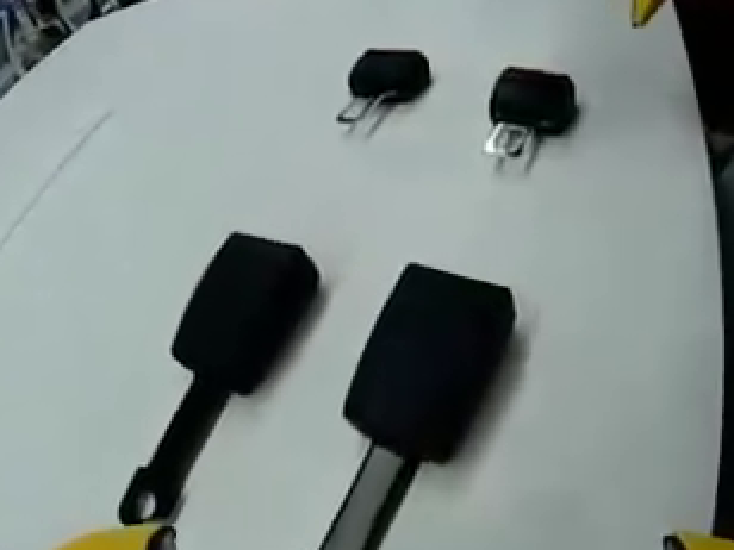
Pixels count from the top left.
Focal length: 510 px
What's the distance from my viewpoint to the point at (222,136) (cm)? No need to be exact.
=> 37 centimeters or so.
The point at (310,377) — depth (cm)? No need to be exact.
=> It's roughly 23 centimeters from the lens.
In the actual world, the point at (501,510) is how far from the point at (310,377) (cm)? No need to be exact.
=> Roughly 10 centimeters.
Range to the point at (170,453) (cm)? No need to be exact.
=> I'd estimate 21 centimeters.
Quick one: the point at (639,479) or the point at (79,548), which is farther out from the camera?
=> The point at (639,479) sits farther back.
Estimate depth: the point at (501,510). In cm, please. No need to be exact.
=> The depth is 17 centimeters.
distance camera the point at (601,141)
In cm, please. No need to be exact.
=> That's 28 centimeters.
